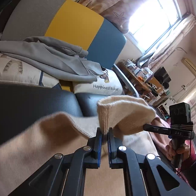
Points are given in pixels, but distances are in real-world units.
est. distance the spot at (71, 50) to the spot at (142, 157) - 64cm.
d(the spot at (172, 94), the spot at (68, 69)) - 325cm.
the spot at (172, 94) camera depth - 238cm.
